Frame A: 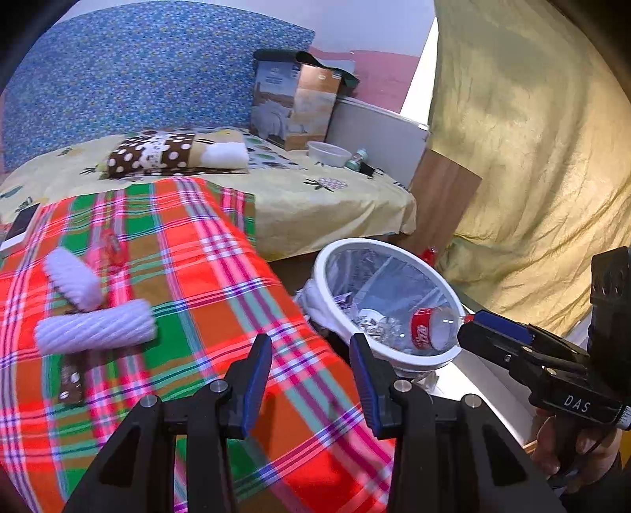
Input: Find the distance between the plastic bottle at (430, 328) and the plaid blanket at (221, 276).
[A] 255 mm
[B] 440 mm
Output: A
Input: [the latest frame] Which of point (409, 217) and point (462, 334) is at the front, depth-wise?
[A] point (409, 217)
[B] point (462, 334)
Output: B
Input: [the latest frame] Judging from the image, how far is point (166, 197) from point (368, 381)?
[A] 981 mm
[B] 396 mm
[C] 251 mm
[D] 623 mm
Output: B
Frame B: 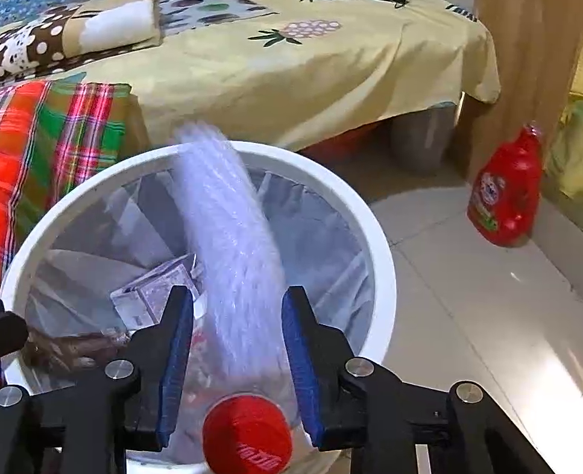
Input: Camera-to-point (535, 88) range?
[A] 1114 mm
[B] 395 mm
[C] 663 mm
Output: C
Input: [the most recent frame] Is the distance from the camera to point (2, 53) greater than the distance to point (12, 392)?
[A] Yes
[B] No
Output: A
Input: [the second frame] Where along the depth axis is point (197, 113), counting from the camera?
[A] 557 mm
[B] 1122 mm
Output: A
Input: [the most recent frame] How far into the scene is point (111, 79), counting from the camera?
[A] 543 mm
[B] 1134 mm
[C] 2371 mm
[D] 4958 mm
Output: A
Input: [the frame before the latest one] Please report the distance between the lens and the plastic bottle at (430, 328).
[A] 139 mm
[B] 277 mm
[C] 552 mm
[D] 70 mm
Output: B
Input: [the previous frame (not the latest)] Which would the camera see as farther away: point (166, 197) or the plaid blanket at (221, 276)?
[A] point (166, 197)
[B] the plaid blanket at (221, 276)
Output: A
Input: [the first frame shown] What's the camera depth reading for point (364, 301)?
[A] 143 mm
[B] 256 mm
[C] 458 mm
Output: C
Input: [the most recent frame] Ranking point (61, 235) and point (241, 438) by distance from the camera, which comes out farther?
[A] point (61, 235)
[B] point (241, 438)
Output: A
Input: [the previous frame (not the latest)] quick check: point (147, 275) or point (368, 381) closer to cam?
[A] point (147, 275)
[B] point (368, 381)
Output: B
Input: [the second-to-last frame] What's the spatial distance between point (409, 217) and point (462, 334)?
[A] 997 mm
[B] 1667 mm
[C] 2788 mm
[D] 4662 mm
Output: A
